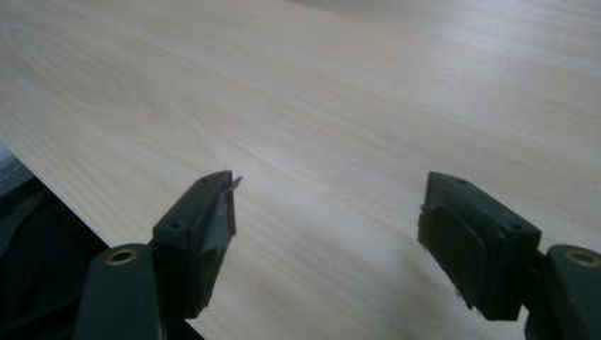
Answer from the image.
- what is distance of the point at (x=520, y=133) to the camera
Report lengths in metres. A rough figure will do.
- Close to 0.14 m.
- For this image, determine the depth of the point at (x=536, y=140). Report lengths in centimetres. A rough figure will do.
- Somewhere near 14 cm.
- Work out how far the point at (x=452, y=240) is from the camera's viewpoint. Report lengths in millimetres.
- About 77 mm.
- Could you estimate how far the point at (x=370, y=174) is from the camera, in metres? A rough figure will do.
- Maybe 0.14 m.
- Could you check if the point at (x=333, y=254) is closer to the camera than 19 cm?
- yes
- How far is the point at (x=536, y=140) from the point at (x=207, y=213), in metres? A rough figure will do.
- I'd say 0.14 m.
